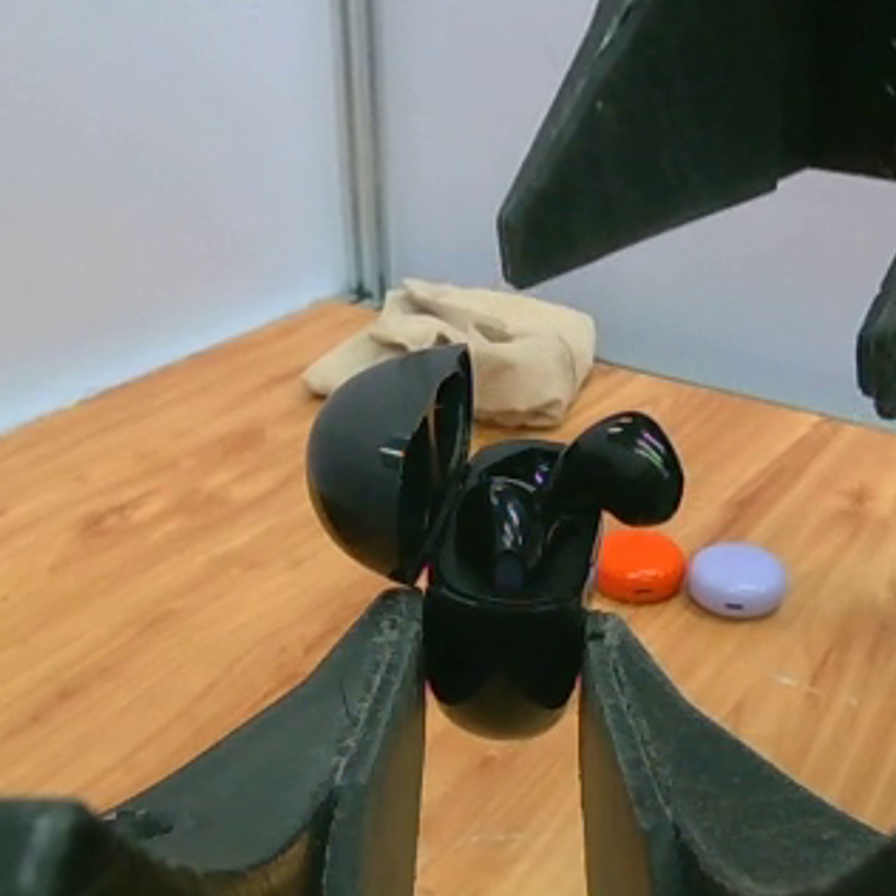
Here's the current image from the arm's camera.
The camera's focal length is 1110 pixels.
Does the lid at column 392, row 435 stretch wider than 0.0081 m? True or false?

True.

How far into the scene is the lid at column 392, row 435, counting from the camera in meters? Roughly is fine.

0.14

